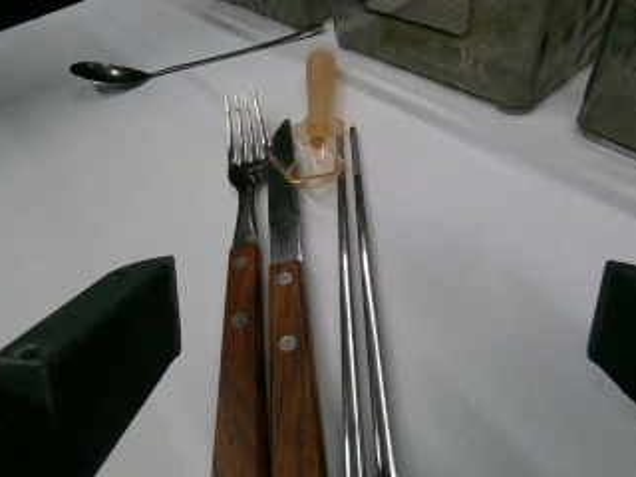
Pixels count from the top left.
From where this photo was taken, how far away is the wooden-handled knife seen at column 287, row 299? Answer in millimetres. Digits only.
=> 154
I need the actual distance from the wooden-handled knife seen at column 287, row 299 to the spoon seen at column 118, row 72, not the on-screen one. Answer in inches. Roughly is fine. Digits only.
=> 10
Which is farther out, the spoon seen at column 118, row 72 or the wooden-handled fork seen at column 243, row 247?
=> spoon
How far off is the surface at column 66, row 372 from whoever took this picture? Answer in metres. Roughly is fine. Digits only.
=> 0.06
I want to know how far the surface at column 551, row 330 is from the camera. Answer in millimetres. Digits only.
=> 136
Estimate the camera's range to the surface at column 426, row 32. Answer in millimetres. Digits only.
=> 224
